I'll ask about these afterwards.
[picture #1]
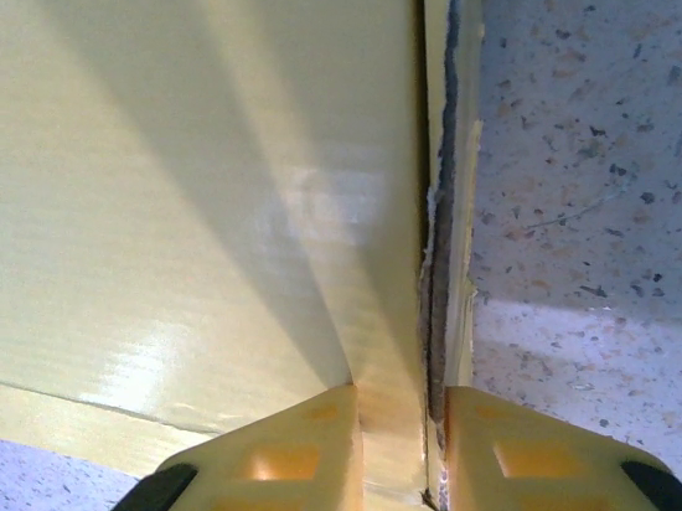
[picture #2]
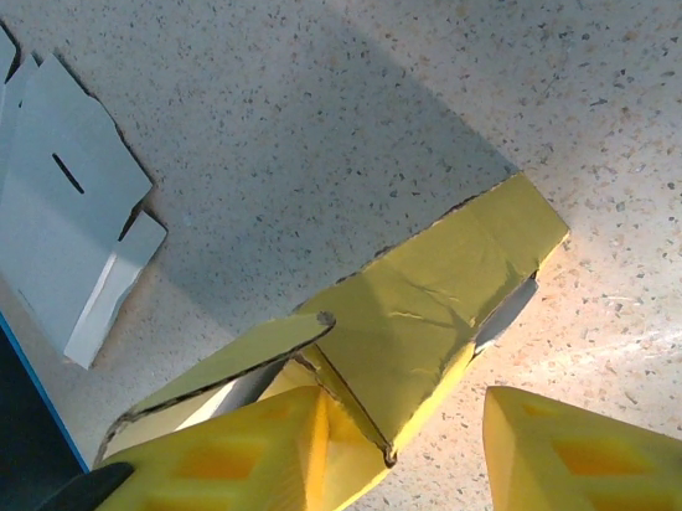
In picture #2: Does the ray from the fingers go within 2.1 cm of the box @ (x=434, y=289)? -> Yes.
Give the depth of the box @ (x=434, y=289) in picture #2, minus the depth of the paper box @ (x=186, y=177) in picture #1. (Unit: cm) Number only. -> 4.1
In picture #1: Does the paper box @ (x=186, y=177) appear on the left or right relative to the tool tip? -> left
